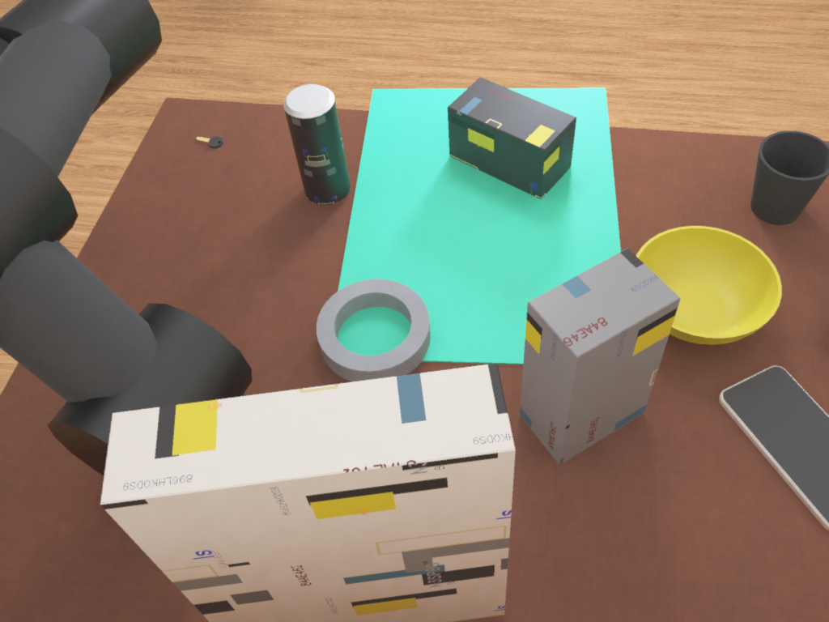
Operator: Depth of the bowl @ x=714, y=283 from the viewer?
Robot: 815 millimetres
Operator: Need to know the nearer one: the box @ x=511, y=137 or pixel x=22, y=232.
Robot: Pixel x=22, y=232
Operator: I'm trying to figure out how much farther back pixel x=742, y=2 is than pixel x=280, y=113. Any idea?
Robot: 1090 millimetres
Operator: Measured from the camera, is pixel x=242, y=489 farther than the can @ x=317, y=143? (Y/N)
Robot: N
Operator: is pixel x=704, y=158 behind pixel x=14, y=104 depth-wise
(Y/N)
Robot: Y
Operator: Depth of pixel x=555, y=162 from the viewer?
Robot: 886 millimetres
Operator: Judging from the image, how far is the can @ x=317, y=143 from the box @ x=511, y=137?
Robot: 206 millimetres
